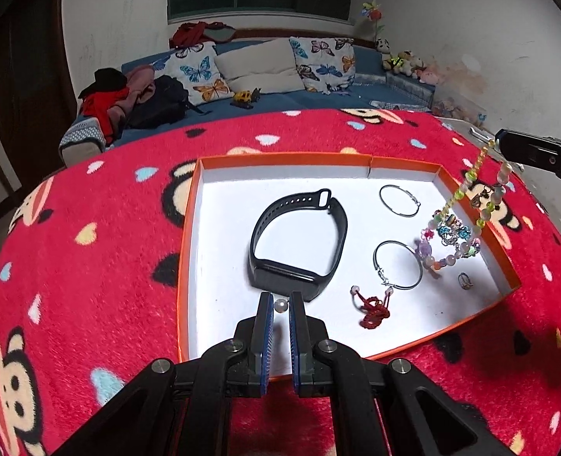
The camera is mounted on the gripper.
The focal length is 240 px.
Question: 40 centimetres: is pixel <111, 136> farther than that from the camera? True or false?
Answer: true

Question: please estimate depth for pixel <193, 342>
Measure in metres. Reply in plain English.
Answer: From the lens, pixel <193, 342> is about 0.127 metres away.

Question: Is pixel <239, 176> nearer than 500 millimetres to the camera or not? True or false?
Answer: true

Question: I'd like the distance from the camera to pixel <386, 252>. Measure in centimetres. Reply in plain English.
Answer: Pixel <386, 252> lies at roughly 19.5 centimetres from the camera.

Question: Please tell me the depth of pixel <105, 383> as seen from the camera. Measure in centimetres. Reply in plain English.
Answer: The distance between the lens and pixel <105, 383> is 10.6 centimetres.

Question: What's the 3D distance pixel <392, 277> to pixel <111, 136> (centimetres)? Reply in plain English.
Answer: A straight line from pixel <392, 277> to pixel <111, 136> would be 130.4 centimetres long.

